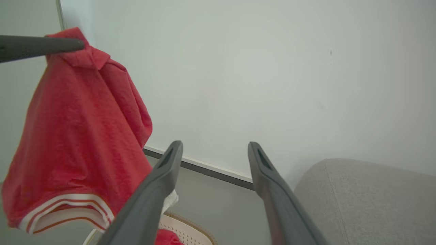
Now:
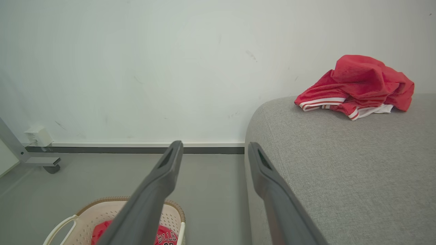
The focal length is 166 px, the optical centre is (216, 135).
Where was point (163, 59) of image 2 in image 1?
[232, 93]
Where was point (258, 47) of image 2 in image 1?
[330, 101]
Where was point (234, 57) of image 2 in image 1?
[302, 105]
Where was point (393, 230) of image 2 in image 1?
out of view
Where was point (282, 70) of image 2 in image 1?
[351, 129]
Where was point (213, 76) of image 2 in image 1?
[275, 117]
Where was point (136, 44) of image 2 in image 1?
[212, 76]
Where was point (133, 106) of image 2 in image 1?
[192, 126]
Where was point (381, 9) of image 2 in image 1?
out of view
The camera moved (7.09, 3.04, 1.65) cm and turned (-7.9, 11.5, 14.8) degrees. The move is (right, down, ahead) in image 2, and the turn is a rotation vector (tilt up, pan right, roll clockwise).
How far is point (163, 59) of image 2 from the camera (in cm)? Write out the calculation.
Match in image 1: (232, 93)
Lens distortion: small
With the camera's turn undone = (232, 93) rotated by (7.9, -11.5, -14.8) degrees = (184, 69)
Disparity in x = 184 - 163 = 21 px
Pixels from centre = 184 - 216 = -32 px
Depth = (focal length * move right - pixels from centre * move ahead) / disparity = (166 * 7.09 - (-32) * 1.65) / 21 = (1176.94 - (-52.8)) / 21 = 1229.74 / 21 = 58.6 cm
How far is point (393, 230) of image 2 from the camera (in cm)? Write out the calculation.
Match in image 1: out of view, so can't triangulate
Depth by eye: about 15.8 cm
